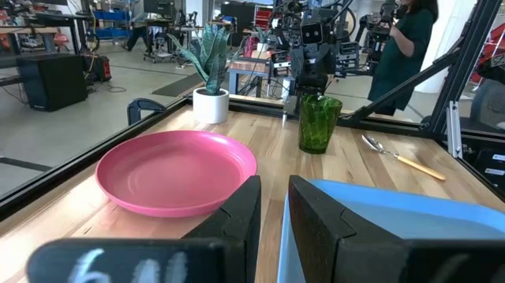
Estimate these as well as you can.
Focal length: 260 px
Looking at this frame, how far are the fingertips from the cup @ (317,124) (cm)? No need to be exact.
44 centimeters
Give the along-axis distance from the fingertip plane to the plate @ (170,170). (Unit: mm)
309 millimeters
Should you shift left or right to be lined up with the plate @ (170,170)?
Left
